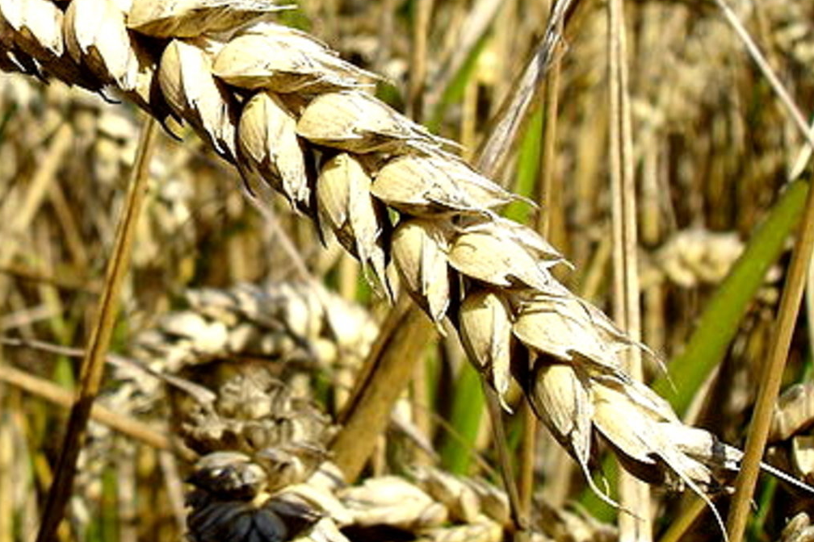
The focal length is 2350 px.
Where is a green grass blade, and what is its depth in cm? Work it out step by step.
Pixel: (732, 301)
Opposite edges: (669, 402), (804, 182)
Apparent span = √((804 - 669)² + (402 - 182)²) = 258 px
Physical span ≈ 3.2 cm
Depth = focal length · physical span / apparent span = 2350 · 3.2 / 258 = 29.1 cm
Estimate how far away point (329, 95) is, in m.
0.208
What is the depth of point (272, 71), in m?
0.209
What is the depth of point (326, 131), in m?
0.206
